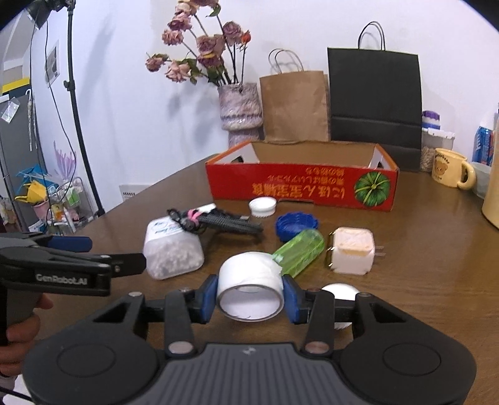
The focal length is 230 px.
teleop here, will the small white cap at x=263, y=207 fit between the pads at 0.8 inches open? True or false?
false
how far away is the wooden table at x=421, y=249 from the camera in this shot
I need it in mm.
235 millimetres
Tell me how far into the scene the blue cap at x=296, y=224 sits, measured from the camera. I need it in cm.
28.5 centimetres
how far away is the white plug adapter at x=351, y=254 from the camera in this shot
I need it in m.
0.209 metres
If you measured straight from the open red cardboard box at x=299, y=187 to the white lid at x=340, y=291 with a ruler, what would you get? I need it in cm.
21.2 centimetres
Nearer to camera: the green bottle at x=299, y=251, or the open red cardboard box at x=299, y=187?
the green bottle
